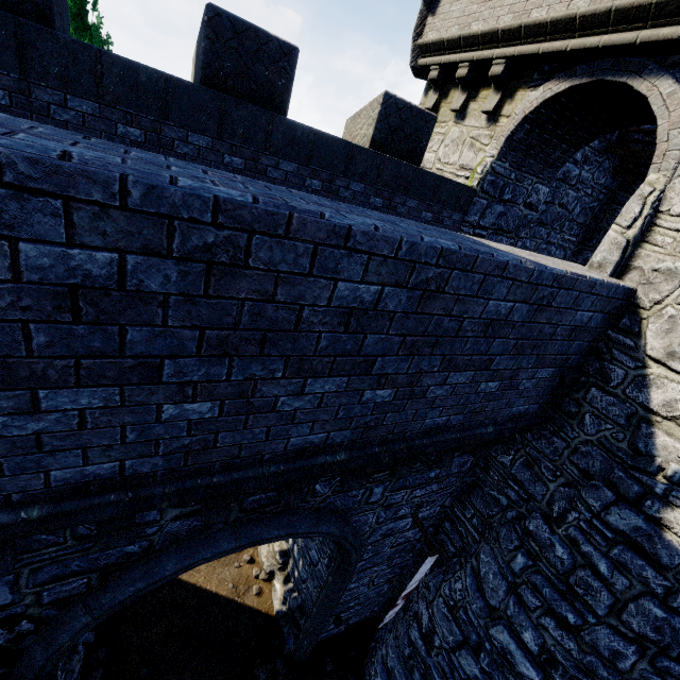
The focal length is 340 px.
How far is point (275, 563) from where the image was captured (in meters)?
10.2

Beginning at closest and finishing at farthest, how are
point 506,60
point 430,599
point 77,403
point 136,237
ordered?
point 136,237
point 77,403
point 506,60
point 430,599

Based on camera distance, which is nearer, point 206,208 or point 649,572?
point 206,208

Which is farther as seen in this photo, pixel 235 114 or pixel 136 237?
pixel 235 114

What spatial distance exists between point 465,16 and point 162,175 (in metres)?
8.85

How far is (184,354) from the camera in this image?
2443mm

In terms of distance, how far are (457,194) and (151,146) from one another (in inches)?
223

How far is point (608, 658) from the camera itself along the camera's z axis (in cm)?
503

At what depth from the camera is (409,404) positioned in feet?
13.3

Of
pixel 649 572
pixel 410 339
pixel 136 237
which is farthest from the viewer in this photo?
pixel 649 572

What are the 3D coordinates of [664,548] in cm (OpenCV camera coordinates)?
(439, 283, 460)

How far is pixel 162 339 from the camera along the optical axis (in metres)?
2.31

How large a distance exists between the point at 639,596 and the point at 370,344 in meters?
5.55

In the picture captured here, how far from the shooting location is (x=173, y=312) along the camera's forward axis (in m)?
2.25

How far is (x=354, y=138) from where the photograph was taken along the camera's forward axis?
6.90m

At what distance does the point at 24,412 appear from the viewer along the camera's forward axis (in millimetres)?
2184

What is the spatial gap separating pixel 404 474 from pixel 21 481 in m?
4.79

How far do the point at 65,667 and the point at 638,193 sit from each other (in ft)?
42.9

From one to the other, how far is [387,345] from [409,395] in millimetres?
927

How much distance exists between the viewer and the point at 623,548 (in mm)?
4961

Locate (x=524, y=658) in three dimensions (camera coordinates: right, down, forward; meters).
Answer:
(3.08, 5.31, 5.67)

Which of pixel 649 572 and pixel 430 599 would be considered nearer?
pixel 649 572

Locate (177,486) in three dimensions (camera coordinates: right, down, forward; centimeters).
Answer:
(-145, 130, 303)
